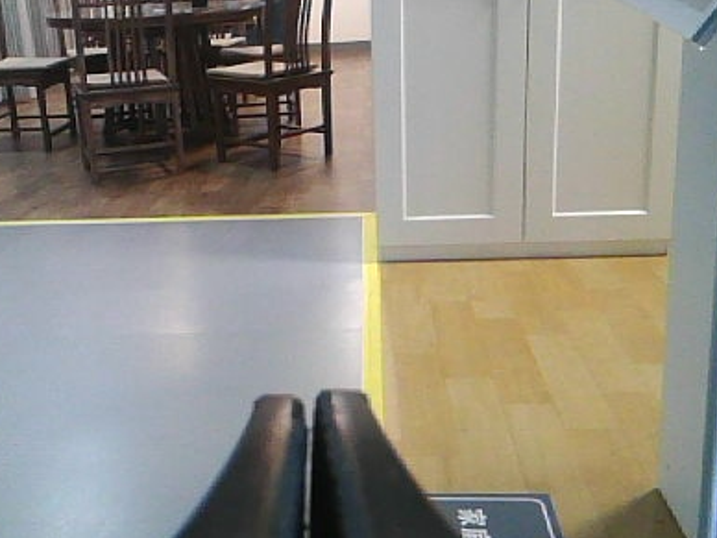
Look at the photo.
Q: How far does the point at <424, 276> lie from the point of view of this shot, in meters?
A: 3.077m
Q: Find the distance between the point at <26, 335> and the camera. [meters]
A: 2.820m
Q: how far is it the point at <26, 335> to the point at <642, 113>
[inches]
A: 80.8in
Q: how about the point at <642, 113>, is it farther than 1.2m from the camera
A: yes
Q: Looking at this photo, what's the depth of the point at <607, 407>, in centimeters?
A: 217.8cm
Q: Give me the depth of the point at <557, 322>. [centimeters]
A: 264.7cm
